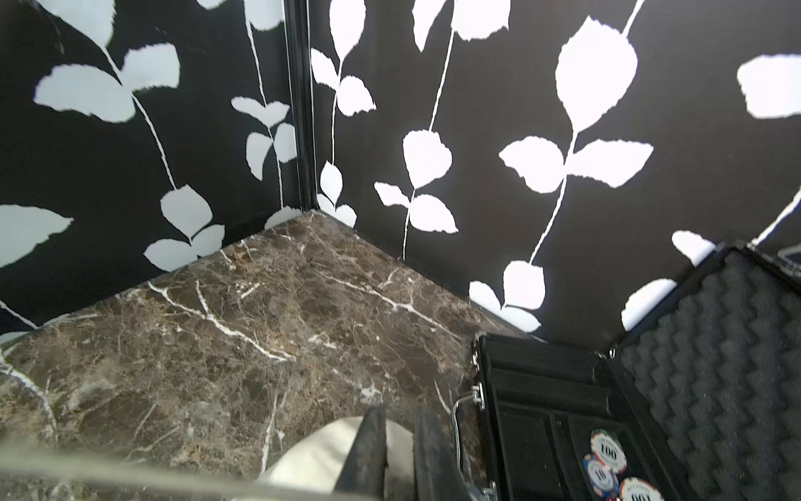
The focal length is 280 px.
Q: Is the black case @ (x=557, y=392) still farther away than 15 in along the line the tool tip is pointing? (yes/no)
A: No.
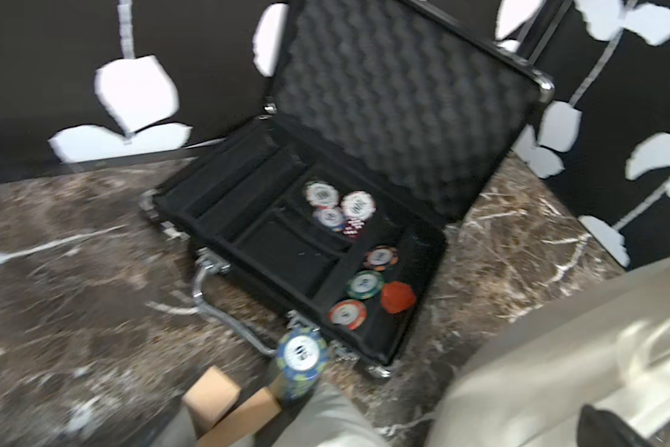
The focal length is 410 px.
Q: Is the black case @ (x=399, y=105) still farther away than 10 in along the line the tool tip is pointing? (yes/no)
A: Yes.
